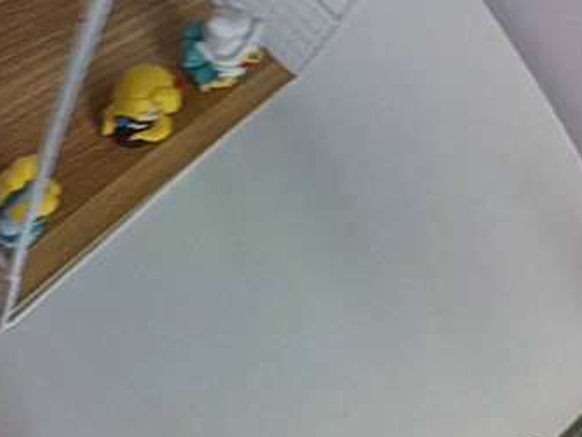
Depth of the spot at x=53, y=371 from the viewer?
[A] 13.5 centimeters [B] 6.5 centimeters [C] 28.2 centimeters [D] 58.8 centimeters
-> C
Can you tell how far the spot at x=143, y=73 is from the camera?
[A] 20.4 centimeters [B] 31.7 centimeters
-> B
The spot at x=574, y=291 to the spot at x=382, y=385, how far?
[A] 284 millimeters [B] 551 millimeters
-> A
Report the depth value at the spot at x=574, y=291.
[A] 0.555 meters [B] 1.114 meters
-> A
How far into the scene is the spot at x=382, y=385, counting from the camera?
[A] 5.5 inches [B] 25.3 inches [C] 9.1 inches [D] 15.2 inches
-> D
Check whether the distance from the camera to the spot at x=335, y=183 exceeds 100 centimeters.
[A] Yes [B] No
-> B
